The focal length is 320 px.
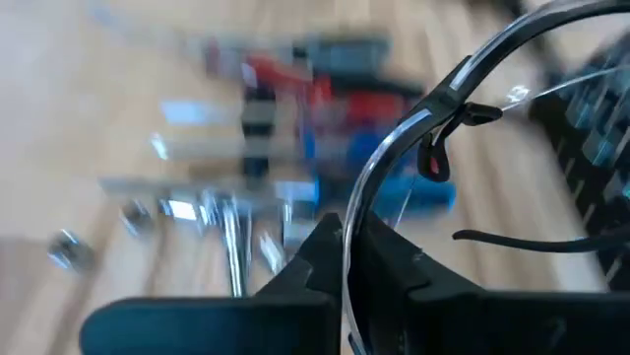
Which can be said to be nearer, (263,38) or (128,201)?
(128,201)

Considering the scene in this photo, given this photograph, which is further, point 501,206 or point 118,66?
point 501,206

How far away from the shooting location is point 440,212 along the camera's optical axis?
29.2 centimetres

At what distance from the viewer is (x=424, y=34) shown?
17.95 inches

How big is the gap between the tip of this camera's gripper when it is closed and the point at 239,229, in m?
0.127

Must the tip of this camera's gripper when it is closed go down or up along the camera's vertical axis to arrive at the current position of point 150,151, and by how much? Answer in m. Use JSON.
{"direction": "up", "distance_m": 0.036}

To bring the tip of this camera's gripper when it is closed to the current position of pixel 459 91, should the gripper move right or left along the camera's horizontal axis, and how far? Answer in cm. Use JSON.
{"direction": "right", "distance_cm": 3.2}

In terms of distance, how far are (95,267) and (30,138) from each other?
106mm

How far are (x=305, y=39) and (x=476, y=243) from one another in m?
0.270

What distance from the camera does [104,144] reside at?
0.752ft

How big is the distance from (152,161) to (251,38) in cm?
17.7

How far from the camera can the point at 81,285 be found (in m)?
0.182

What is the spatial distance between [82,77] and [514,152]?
443 millimetres

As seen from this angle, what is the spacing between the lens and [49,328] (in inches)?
6.62

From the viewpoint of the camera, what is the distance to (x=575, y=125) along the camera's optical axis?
12.64 inches

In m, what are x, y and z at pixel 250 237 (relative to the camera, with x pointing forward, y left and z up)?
(0.223, 0.044, -0.044)

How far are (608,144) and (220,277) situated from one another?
0.351 m

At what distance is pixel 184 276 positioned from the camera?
0.658 ft

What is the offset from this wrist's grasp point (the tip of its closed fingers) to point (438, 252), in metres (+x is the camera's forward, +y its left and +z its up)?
(0.159, -0.095, -0.048)

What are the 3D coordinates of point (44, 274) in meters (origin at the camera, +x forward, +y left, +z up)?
(0.179, 0.153, -0.057)

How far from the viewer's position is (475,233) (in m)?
0.290

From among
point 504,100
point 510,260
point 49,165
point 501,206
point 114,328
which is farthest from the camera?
point 504,100

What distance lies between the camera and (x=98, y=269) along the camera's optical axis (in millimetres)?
189

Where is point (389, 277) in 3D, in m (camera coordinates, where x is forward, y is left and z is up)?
(0.068, -0.016, -0.022)

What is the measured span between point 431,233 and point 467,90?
0.207 m

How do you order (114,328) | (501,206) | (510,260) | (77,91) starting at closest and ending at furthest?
(114,328) → (77,91) → (510,260) → (501,206)
